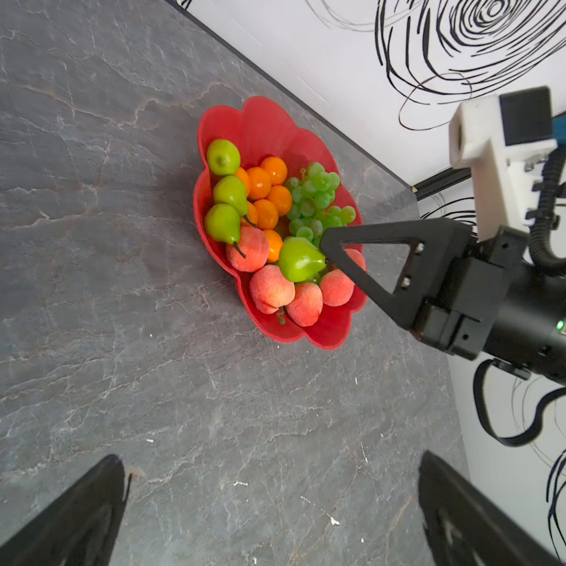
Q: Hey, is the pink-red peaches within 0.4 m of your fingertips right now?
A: yes
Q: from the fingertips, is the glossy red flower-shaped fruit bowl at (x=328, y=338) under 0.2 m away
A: no
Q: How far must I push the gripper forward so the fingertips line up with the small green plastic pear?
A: 0.23 m
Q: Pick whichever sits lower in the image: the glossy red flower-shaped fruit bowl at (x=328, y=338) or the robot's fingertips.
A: the robot's fingertips
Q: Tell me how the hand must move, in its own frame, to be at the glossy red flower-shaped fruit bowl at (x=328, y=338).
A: right by 0.06 m, down by 0.11 m, forward by 0.21 m
